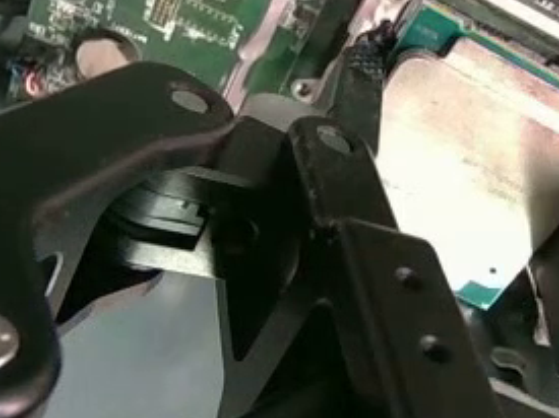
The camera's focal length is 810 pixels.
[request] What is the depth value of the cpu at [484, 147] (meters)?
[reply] 0.140 meters.
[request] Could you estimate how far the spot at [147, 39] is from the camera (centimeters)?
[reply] Estimated at 29.4 centimeters.
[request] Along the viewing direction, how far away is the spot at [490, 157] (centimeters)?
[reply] Approximately 14.1 centimeters.
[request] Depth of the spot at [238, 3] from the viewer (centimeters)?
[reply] The depth is 27.9 centimeters.
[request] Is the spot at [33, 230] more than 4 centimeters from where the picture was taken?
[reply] Yes.
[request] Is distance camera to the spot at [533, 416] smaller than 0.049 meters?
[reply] No.
